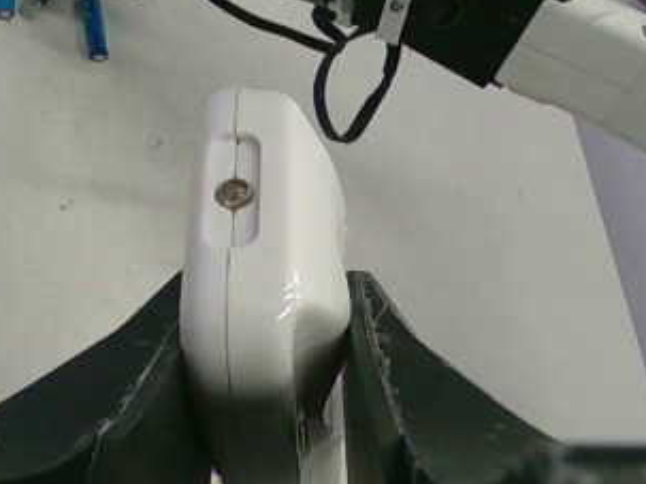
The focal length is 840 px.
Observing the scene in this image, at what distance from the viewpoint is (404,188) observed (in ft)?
2.235

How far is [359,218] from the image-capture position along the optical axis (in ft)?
2.046

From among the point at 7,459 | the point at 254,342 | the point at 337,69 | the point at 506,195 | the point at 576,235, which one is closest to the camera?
the point at 7,459

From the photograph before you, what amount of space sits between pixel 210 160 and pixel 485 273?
63.6 centimetres

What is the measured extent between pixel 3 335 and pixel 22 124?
11.3 centimetres

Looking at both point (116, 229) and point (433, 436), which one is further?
point (116, 229)

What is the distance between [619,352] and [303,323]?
83.8cm

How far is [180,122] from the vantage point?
518 millimetres

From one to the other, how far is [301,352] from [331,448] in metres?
0.039

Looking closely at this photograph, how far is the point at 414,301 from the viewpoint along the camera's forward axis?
64.0cm

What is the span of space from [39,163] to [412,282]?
312 millimetres

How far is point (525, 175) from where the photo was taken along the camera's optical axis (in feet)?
2.801

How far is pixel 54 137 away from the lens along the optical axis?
445mm

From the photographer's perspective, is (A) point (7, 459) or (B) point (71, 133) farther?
(B) point (71, 133)

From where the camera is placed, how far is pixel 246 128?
0.115m

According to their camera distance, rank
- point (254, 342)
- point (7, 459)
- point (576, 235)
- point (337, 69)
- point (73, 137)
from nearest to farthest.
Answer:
1. point (7, 459)
2. point (254, 342)
3. point (73, 137)
4. point (337, 69)
5. point (576, 235)

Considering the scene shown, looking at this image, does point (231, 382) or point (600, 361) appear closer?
point (231, 382)

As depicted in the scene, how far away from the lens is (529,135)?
2.921 feet

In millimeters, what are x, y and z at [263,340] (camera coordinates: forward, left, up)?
(100, 7, -11)

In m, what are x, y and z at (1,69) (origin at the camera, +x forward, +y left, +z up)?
(0.433, 0.170, 0.091)

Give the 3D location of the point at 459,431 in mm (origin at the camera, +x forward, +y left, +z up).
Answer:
(79, -13, -17)

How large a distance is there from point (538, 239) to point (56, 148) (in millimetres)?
522

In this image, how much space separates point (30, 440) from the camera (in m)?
0.075
